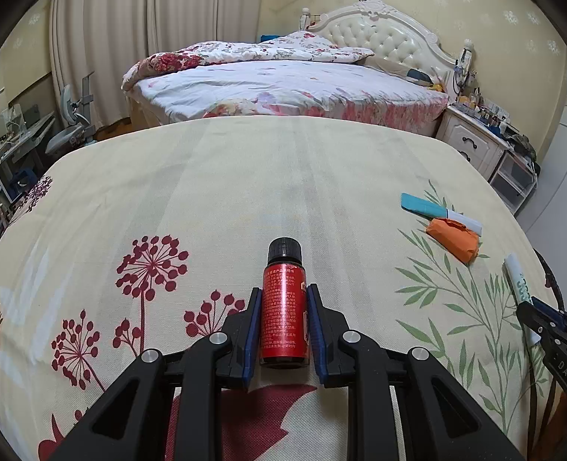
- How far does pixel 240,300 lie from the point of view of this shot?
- 125 mm
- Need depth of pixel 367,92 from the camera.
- 616 mm
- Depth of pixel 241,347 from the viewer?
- 73 mm
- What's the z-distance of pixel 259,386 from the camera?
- 92 mm
